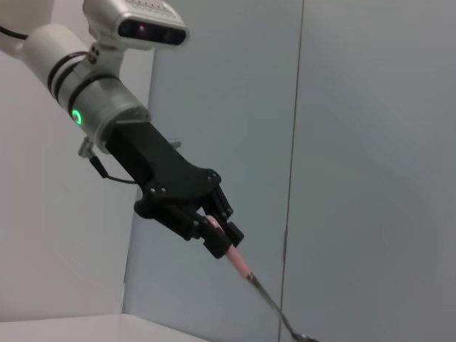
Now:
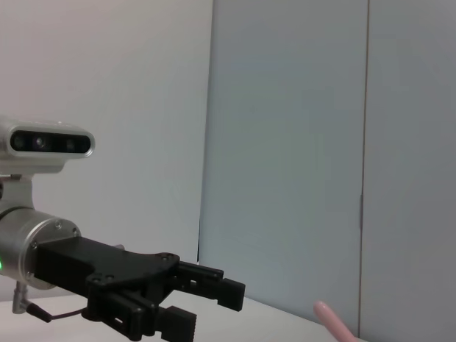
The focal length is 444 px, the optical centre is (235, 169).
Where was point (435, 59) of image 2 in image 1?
[351, 117]
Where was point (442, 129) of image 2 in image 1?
[355, 177]
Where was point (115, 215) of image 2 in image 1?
[42, 242]
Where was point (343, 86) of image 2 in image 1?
[274, 132]
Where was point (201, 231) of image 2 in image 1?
[129, 261]
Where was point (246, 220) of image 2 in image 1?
[176, 251]
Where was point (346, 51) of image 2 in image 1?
[277, 102]
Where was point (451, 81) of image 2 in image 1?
[364, 136]
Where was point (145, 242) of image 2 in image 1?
[71, 270]
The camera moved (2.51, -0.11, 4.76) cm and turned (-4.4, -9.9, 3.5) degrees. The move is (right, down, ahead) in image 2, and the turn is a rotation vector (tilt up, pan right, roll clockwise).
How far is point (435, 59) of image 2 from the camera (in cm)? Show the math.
In image 1: (351, 117)
Lens distortion: small
With the camera's turn undone = (351, 117) rotated by (4.4, 9.9, -3.5) degrees = (435, 68)
Shift in y = 68 - 59 = 9 px, too small to triangulate
Estimated depth ≈ 60.0 cm
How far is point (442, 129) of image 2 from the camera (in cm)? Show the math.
In image 1: (355, 177)
Lens distortion: small
With the camera's turn undone = (355, 177) rotated by (4.4, 9.9, -3.5) degrees = (442, 132)
Shift in y = 132 - 129 = 3 px, too small to triangulate
Estimated depth ≈ 58.3 cm
